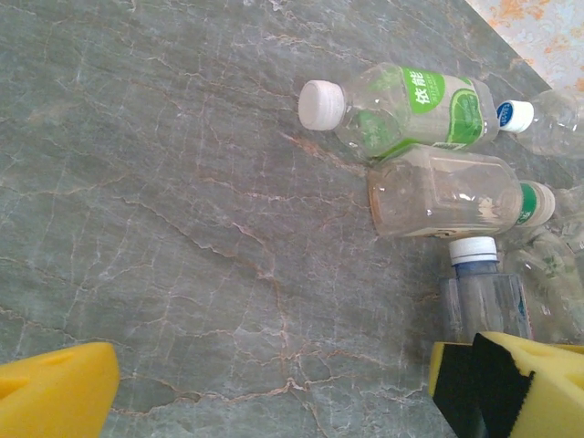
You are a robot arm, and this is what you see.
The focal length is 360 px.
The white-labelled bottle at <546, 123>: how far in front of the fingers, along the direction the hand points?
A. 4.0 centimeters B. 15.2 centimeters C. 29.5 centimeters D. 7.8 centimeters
C.
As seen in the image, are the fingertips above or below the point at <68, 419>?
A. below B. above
B.
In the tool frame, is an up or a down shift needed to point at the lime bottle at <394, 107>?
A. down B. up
B.
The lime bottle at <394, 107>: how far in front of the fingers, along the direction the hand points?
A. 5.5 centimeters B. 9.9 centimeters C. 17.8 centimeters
C.
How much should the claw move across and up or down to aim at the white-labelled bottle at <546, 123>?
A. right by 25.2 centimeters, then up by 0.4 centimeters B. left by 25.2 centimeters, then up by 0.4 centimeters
A.
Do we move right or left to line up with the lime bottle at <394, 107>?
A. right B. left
A.
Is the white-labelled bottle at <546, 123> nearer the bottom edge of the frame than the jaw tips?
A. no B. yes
A.
